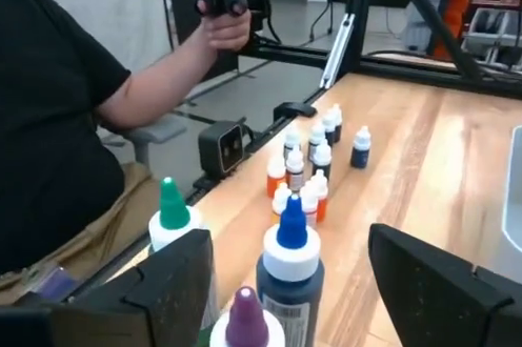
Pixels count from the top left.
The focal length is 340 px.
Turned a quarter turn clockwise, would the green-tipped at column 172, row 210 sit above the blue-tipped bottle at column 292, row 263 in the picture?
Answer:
yes
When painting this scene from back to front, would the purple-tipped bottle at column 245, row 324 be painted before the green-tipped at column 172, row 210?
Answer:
no
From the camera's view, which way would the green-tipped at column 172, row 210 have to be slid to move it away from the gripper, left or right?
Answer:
left
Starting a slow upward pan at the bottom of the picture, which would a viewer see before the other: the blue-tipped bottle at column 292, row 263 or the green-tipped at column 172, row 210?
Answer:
the blue-tipped bottle
